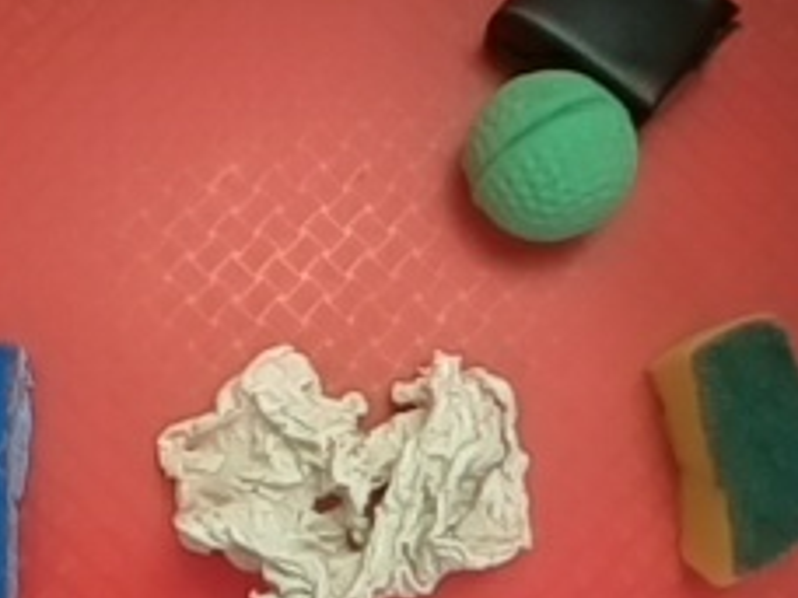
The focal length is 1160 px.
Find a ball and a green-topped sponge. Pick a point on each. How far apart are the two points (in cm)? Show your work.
Ball: at (551, 155), depth ≈ 27.1 cm
Green-topped sponge: at (761, 449), depth ≈ 27.0 cm
Difference in the image plane ≈ 8.5 cm
Depth difference = 27.1 - 27.0 = 0.1 cm
Straight-line distance = sqrt(difference in the image plane^2 + depth difference^2) = sqrt(8.5^2 + 0.1^2) = 8.5 cm
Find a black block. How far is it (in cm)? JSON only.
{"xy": [610, 8], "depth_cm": 28.8}
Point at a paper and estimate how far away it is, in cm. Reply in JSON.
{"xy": [348, 491], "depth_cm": 27.5}
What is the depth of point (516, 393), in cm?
29.5
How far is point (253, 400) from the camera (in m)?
0.281
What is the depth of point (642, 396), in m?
0.297
